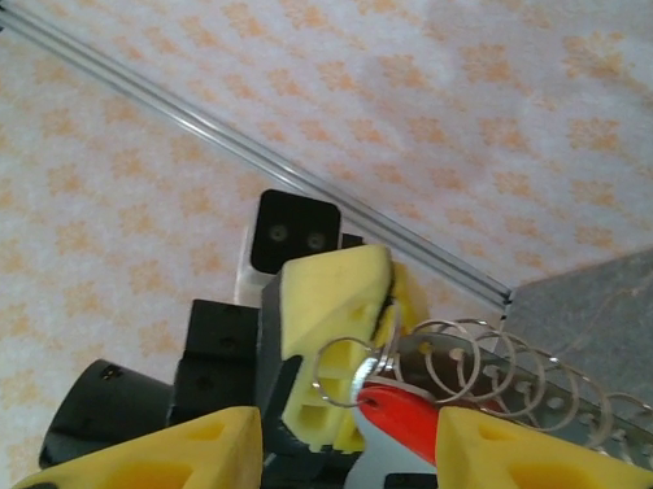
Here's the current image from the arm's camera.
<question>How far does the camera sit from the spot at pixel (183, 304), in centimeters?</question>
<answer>79.0cm</answer>
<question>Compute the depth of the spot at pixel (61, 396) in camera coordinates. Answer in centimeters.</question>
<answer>72.9cm</answer>
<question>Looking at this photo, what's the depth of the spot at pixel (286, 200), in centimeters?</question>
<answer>23.9cm</answer>
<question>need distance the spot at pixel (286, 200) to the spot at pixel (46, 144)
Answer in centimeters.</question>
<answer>71.4cm</answer>
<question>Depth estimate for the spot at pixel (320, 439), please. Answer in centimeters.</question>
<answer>16.0cm</answer>
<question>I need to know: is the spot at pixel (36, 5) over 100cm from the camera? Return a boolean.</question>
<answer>false</answer>
